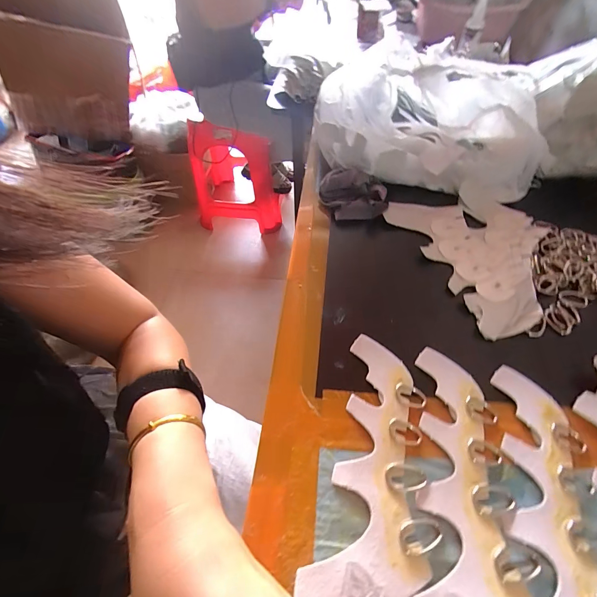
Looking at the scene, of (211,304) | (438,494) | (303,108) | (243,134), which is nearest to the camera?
(438,494)

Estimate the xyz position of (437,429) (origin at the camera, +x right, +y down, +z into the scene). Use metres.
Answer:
(0.120, 0.113, 0.273)

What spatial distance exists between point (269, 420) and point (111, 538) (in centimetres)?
20.3

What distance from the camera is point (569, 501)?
240mm

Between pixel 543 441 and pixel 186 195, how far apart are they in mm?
1604

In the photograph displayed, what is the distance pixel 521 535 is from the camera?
9.03 inches

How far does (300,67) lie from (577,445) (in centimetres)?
78.6

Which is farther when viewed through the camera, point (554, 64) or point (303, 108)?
point (303, 108)

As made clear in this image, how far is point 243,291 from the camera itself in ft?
4.427

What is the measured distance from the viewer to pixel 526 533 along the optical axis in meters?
0.229

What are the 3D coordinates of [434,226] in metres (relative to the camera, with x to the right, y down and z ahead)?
(0.180, -0.096, 0.420)

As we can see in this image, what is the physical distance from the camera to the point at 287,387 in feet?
0.994

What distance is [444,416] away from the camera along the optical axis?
27.9 centimetres

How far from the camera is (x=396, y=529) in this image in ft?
0.758

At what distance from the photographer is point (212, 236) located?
4.961ft

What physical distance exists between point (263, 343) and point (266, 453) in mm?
981

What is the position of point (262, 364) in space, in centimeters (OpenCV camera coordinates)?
(-13.9, 25.5, 122.4)

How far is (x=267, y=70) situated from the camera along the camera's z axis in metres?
0.971

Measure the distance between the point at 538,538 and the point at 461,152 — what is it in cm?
45.2

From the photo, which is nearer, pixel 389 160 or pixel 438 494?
pixel 438 494

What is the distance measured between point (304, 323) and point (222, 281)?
109.9 cm

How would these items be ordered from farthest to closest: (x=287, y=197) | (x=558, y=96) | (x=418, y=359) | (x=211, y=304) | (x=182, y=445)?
(x=287, y=197) > (x=211, y=304) > (x=558, y=96) > (x=418, y=359) > (x=182, y=445)

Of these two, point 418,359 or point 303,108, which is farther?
point 303,108
